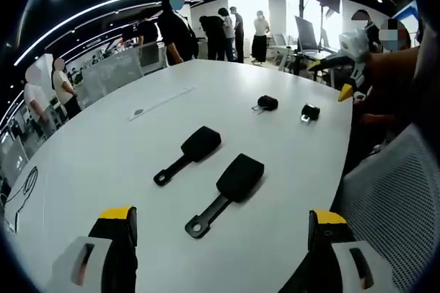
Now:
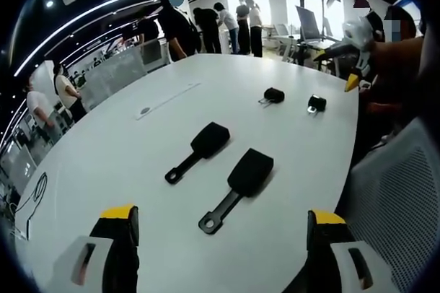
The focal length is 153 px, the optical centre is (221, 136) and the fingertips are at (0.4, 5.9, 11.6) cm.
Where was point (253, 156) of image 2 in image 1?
[243, 162]
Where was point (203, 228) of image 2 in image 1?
[190, 232]
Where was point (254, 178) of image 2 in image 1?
[244, 183]
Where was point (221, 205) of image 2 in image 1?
[209, 209]
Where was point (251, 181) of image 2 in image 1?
[240, 186]
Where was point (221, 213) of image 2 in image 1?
[209, 218]
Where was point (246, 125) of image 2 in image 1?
[238, 130]
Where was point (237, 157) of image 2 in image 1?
[227, 162]
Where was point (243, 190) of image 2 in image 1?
[232, 195]
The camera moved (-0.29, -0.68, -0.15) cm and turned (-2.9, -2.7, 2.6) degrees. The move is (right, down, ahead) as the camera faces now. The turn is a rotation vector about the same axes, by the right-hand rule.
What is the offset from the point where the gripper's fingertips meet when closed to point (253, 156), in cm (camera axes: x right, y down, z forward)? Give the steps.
Match in image 1: (243, 162)
Lens distortion: small
With the camera's turn undone = (243, 162) rotated by (2.9, 2.7, -2.6) degrees = (251, 153)
Disparity in y = 153 - 156 = -3 px, too small to triangulate
Depth by eye ≈ 24.2 cm
Right of the camera = (x - centre x) * depth / focal length = (253 - 221) * 24.2 / 153 = 5.1 cm
Down from the camera = (y - centre y) * depth / focal length = (156 - 136) * 24.2 / 153 = 3.2 cm
Offset = (right, down, depth) - fingertips = (5.1, 3.2, 24.2) - (0.4, 5.9, 11.6) = (4.7, -2.7, 12.6) cm
Between the fingers? no
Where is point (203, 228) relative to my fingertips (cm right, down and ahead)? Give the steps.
Match in image 1: (190, 232)
Lens distortion: too large to triangulate
Depth by eye ≈ 19.4 cm
Right of the camera ≈ -2.6 cm
Down from the camera ≈ 13.4 cm
Offset = (right, down, depth) - fingertips = (-2.6, 13.4, 19.4) - (0.4, 5.9, 11.6) = (-3.0, 7.5, 7.8) cm
Between the fingers? no
